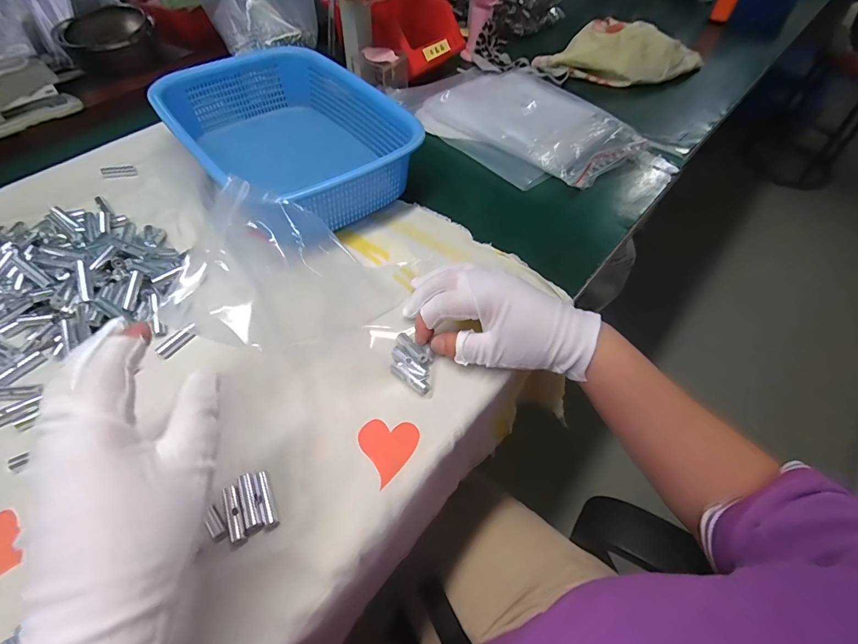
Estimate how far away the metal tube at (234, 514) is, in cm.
26.6
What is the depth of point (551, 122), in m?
0.546
